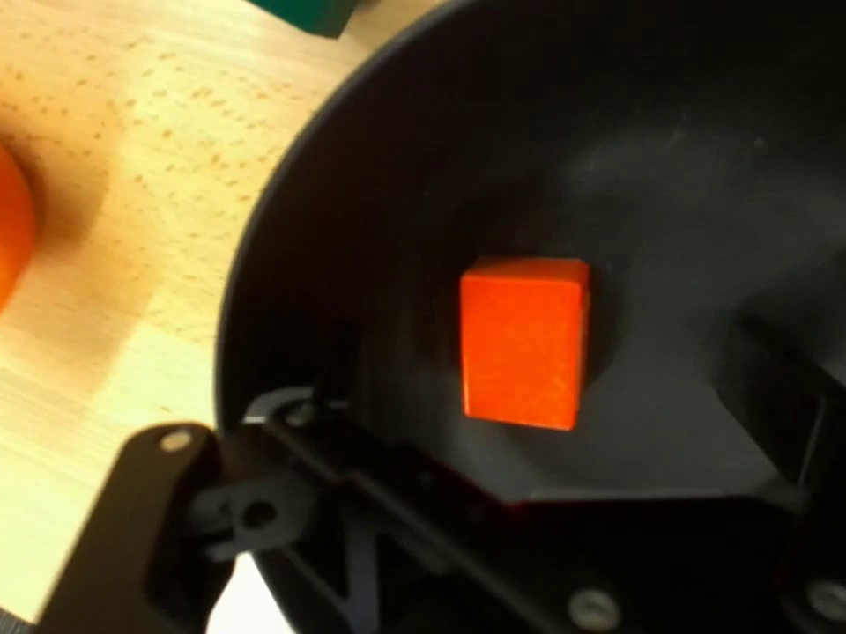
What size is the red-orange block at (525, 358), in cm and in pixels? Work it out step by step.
Actual size ≈ 4.2 cm
Endpoints: (525, 257), (525, 425)
Size in pixels = 425 - 257 = 168 px
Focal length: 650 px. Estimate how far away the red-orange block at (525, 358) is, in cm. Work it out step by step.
Distance = focal length * actual size / size in pixels = 650 * 4.2 / 168 = 16.2 cm
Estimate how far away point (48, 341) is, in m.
0.24
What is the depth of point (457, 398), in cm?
17.8
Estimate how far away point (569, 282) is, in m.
0.15
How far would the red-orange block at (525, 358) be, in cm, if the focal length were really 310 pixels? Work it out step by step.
Distance = focal length * actual size / size in pixels = 310 * 4.2 / 168 = 7.8 cm
